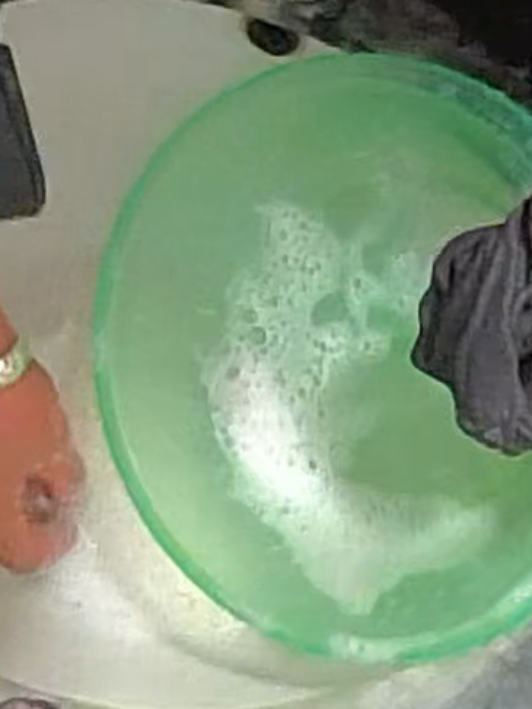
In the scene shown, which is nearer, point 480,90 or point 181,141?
point 480,90

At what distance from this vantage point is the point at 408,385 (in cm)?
51.5

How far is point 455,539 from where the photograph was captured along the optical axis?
1.654 feet

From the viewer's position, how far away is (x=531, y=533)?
0.455 m

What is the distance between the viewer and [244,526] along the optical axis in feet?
1.714

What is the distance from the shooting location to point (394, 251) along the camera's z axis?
51.1 centimetres

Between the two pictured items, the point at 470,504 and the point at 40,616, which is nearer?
the point at 470,504

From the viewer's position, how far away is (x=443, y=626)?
0.435 metres

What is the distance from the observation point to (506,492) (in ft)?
1.609

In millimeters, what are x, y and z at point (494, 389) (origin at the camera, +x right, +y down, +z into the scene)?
(82, 12, 384)

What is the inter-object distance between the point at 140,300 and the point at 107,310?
0.018 meters

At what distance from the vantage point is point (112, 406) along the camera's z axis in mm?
506

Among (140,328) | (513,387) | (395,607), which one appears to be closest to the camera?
(513,387)

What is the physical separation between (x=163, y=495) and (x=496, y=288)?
0.209 meters

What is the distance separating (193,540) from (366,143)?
0.201m

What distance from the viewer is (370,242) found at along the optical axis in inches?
20.38

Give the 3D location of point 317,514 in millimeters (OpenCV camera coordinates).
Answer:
(25, 78, 534)

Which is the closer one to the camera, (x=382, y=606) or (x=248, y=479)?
(x=382, y=606)

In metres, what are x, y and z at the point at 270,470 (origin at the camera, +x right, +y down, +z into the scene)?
(0.002, 0.057, 0.544)

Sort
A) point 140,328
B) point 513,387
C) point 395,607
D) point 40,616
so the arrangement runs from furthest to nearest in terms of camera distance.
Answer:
point 40,616
point 140,328
point 395,607
point 513,387

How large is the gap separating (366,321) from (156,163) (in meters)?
0.126

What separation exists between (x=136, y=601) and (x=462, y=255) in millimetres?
308

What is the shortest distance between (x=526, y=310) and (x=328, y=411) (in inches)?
7.03
